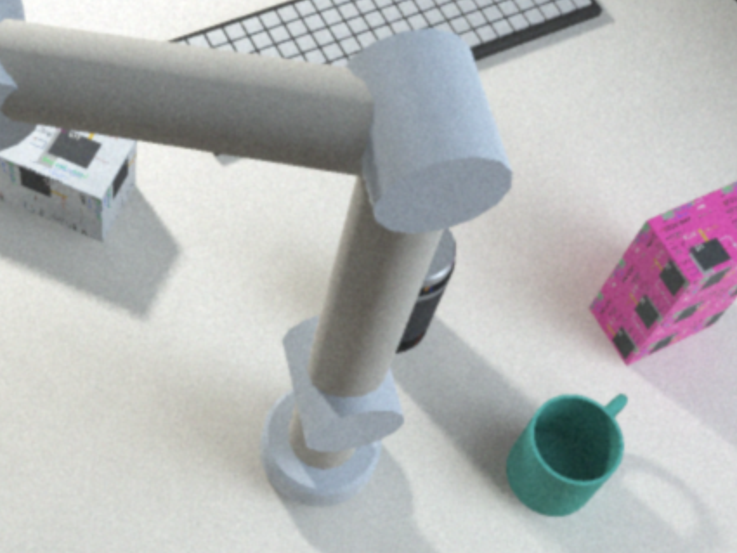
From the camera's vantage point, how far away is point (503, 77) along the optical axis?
52.23 inches

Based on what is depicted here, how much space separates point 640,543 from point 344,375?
0.350 m

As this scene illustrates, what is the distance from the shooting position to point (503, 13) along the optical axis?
1344 mm

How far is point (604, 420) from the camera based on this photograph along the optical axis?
1.094m

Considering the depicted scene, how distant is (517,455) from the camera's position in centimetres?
110.0

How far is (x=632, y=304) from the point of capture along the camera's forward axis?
1.149 metres

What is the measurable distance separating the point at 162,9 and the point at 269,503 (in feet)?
1.650

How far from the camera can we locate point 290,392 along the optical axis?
1098 millimetres

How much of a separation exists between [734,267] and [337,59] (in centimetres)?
42.7

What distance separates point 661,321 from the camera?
1.119 metres

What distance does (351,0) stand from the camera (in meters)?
1.324

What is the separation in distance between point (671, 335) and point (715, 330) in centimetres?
6.8

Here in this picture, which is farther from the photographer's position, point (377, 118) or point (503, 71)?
point (503, 71)

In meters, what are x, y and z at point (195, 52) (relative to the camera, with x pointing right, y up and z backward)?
(-0.091, 0.118, -0.709)

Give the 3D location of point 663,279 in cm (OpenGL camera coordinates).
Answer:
(23.5, -0.3, -109.2)
